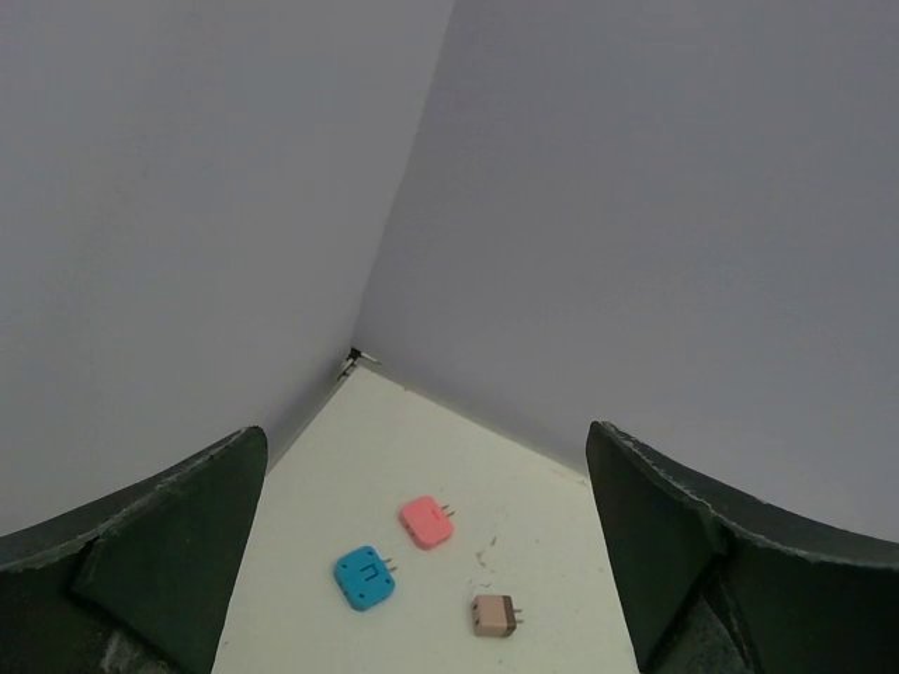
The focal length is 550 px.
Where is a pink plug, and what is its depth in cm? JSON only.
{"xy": [426, 520], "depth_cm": 72.0}
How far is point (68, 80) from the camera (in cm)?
25.7
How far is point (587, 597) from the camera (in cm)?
72.6
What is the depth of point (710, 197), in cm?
66.8
